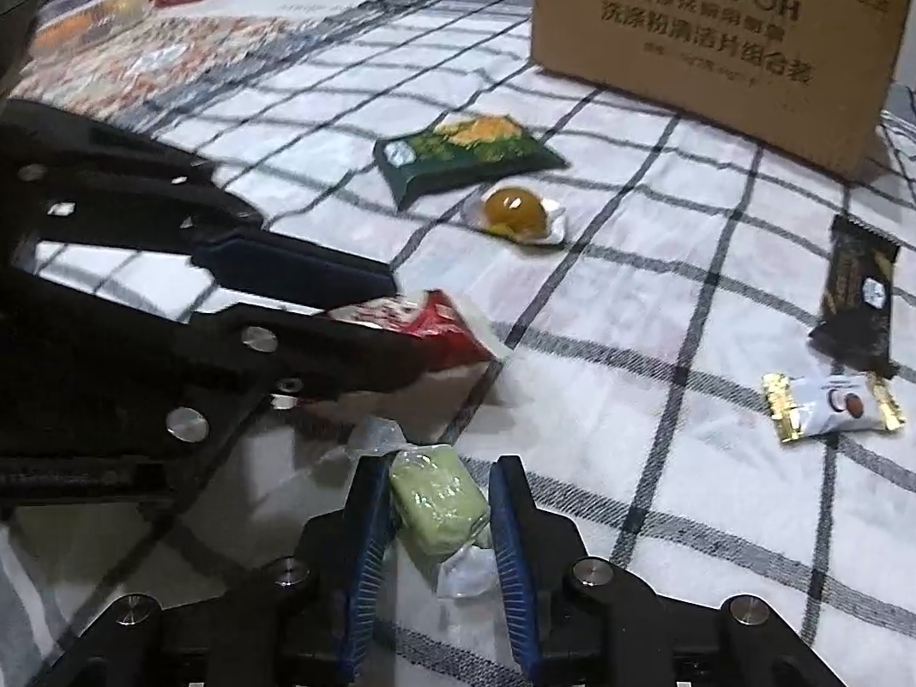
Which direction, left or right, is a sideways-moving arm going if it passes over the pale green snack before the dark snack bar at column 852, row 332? Right.
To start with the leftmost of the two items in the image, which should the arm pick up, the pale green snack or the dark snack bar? The pale green snack.
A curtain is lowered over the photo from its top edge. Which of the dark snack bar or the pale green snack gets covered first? The dark snack bar.
